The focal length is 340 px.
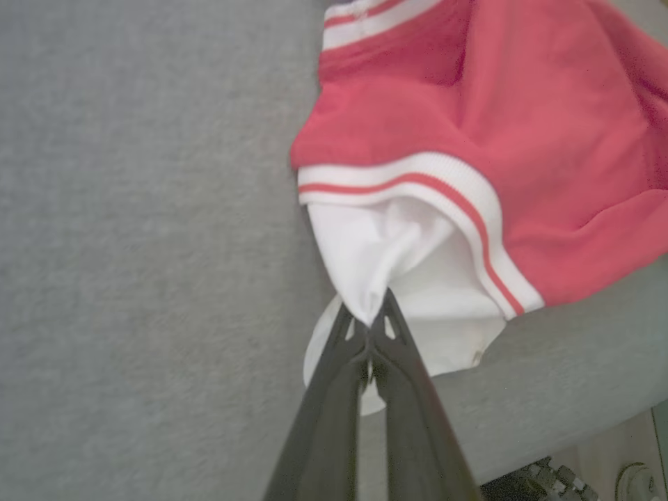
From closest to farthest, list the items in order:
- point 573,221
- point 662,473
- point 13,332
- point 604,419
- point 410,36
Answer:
point 13,332, point 410,36, point 573,221, point 604,419, point 662,473

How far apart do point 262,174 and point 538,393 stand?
7.68 inches

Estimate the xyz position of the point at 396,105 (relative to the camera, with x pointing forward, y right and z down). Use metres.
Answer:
(0.145, 0.027, -0.062)

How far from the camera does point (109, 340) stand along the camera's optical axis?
0.395ft

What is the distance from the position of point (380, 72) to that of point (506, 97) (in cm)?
6.7

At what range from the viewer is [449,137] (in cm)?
13.4

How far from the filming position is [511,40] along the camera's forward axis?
17.3 cm

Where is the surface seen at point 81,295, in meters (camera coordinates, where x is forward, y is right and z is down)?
(0.120, -0.085, 0.015)

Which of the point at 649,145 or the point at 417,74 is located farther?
the point at 649,145

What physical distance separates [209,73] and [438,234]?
114 mm

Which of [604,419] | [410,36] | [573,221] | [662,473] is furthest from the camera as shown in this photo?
[662,473]

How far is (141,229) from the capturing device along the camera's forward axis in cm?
12.8

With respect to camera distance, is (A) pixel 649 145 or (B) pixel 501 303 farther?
(A) pixel 649 145

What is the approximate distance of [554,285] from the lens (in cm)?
15.4

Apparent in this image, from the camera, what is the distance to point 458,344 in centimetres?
14.4

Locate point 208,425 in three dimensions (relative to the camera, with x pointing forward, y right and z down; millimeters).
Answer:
(127, -47, 65)

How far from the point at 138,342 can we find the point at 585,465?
0.896 meters

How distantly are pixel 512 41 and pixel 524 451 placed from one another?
23.2 cm

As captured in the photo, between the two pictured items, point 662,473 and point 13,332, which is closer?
point 13,332

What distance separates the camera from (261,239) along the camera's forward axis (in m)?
0.141

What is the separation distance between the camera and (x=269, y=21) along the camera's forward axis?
0.160 meters

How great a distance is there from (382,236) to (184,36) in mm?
116

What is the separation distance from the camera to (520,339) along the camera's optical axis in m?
0.181
